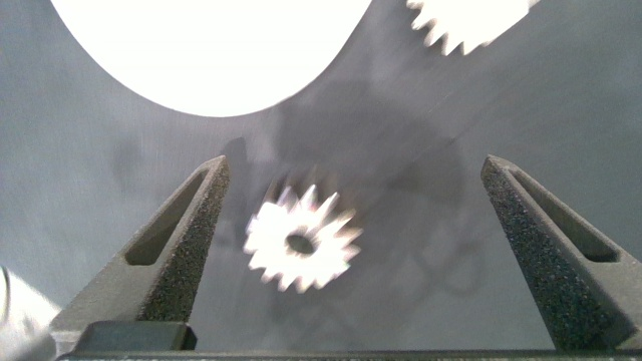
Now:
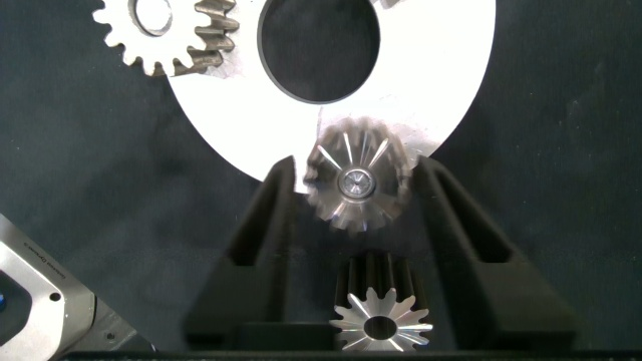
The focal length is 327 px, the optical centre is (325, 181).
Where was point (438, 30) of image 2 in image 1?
out of view
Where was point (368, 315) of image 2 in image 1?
[284, 229]
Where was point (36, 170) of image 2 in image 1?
out of view
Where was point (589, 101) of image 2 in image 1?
out of view
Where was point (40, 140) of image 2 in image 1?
out of view
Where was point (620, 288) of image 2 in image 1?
hidden
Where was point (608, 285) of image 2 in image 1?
hidden
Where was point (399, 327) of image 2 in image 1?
[319, 241]
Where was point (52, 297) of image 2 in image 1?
out of view
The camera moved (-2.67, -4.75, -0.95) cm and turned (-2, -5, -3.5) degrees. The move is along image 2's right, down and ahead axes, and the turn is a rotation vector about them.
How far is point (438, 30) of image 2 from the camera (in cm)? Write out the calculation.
In image 1: out of view, so can't triangulate
Depth by eye ~ 12.5 cm
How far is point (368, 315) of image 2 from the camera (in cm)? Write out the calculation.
In image 1: (284, 229)
Lens distortion: small
Corrected for the turn = (284, 229) rotated by (2, 5, 3.5) degrees = (310, 215)
Parallax in y = 215 - 315 = -100 px
Pixels from centre = 215 - 181 = 34 px
Depth = (focal length * move down - pixels from centre * move ahead) / parallax = (327 * (-4.75) - 34 * (-0.95)) / (-100) = (-1553.25 - (-32.3)) / (-100) = -1520.95 / (-100) = 15.2 cm
